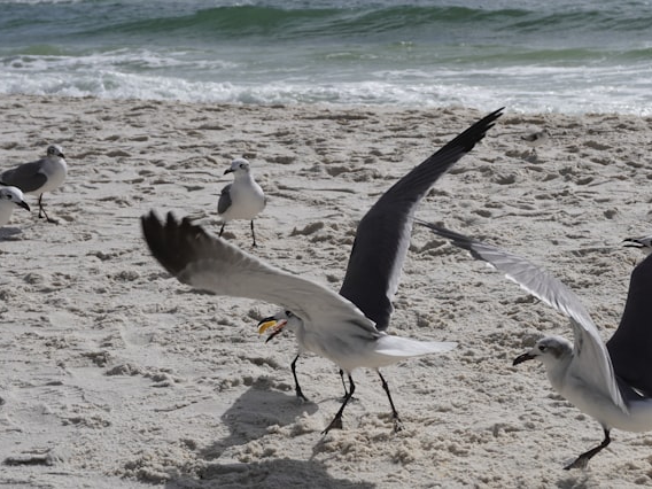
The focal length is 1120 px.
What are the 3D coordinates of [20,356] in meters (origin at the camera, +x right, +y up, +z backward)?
(-1.34, -0.49, -4.94)

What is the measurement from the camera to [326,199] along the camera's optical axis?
717 centimetres

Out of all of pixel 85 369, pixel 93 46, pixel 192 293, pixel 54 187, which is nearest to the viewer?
pixel 85 369

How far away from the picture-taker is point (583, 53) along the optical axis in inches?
553

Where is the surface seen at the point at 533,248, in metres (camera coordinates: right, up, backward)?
(1.13, -0.02, -6.08)

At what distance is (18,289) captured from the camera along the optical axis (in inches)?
228

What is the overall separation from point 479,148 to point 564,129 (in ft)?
3.15

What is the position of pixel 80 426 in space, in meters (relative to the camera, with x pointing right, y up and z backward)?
(-0.93, -0.69, -4.28)

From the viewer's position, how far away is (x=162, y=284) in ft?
19.1

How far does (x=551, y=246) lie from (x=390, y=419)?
216 cm

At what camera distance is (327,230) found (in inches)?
259

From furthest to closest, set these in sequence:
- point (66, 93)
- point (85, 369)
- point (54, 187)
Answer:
point (66, 93), point (54, 187), point (85, 369)

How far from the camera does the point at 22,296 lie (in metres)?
5.69

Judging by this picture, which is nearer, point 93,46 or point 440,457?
point 440,457

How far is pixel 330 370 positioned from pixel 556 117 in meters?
5.18

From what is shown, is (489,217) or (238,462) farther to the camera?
(489,217)

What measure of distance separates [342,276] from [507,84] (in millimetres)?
7072

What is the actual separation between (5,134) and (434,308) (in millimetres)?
5377

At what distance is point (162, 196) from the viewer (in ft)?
24.3

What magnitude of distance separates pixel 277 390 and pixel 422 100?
7.11 m

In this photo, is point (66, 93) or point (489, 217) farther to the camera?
point (66, 93)

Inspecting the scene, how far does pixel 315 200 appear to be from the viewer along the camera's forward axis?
7167mm

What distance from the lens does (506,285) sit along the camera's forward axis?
5.62m
